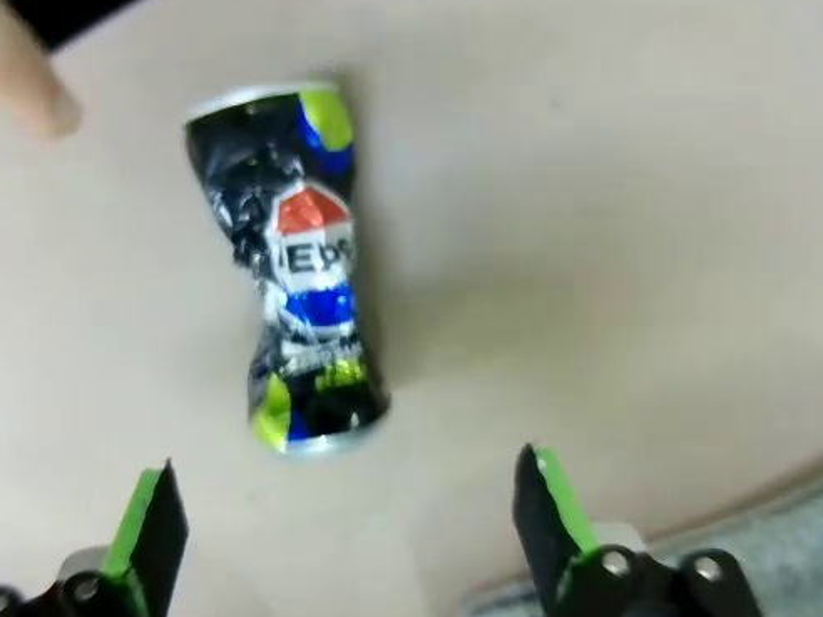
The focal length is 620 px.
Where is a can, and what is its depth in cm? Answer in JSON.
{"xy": [290, 265], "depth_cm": 18.0}
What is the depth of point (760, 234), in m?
0.181
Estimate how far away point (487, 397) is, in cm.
22.1
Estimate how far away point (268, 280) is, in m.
0.185
